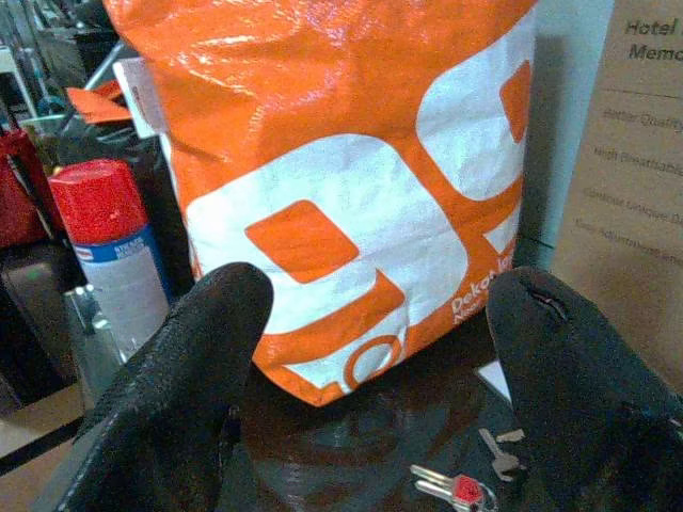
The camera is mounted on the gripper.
the dark table at (353, 428) vs point (279, 83) closest ... Point (279, 83)
